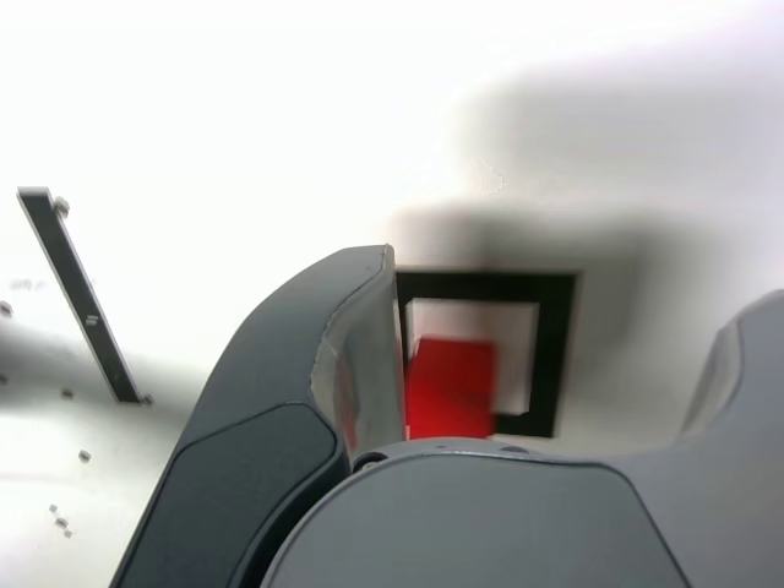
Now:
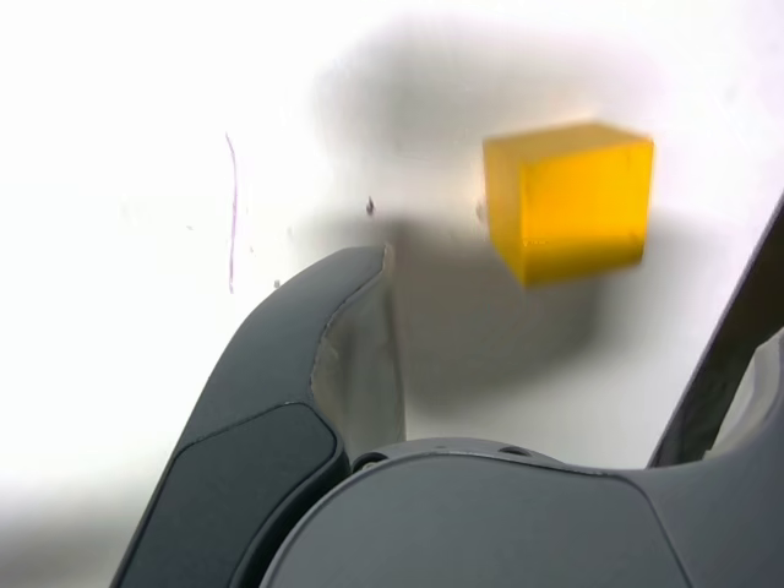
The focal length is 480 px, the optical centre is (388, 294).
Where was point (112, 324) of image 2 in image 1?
out of view
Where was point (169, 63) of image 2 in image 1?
out of view
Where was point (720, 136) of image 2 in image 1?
out of view
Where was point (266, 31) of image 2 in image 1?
out of view
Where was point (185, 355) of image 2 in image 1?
out of view
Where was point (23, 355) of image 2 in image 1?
out of view
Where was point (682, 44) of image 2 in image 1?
out of view
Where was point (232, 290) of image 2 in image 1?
out of view
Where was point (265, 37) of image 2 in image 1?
out of view
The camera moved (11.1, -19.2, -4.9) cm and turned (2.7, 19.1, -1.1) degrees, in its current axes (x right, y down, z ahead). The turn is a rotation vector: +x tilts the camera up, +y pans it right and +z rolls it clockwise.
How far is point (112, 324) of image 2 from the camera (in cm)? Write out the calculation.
Match in image 1: out of view, so can't triangulate
Depth ≈ 18.6 cm
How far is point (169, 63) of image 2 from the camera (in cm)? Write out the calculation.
Match in image 1: out of view, so can't triangulate
Depth ≈ 14.7 cm
